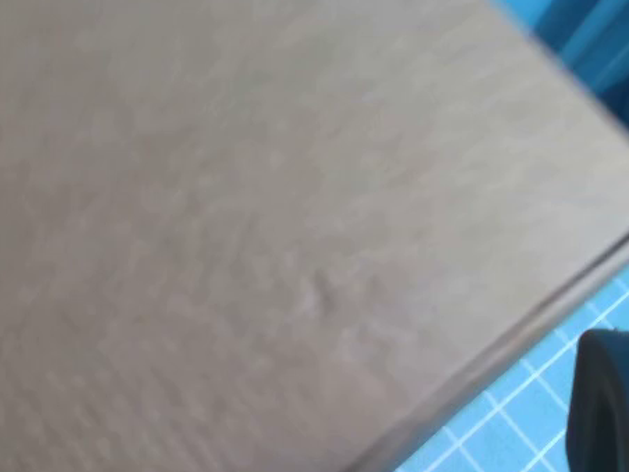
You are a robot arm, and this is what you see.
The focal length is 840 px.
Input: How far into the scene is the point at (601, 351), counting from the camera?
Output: About 10.7 centimeters
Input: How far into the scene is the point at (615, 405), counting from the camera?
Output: About 9.4 centimeters
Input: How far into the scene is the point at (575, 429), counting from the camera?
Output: About 11.8 centimeters
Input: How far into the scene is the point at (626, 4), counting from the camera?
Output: About 130.0 centimeters
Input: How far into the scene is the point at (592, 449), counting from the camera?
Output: About 10.7 centimeters
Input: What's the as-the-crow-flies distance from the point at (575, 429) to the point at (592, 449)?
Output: About 1.1 centimeters
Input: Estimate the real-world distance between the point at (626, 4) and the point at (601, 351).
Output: About 132.7 centimeters
